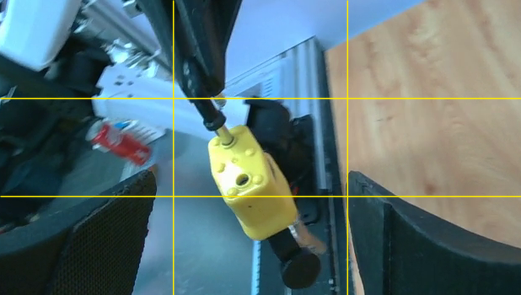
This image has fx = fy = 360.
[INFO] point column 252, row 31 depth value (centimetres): 75.6
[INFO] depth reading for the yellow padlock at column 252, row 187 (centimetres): 16.0
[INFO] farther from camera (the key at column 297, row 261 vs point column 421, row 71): point column 421, row 71
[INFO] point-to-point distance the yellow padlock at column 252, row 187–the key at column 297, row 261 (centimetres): 5.1
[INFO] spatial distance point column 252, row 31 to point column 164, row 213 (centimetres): 42.5
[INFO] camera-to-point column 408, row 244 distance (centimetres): 8.6
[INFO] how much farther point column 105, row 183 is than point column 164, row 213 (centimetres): 210.5
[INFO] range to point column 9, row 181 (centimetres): 344.2
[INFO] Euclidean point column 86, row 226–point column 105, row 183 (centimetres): 302.8
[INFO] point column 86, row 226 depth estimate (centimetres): 9.3
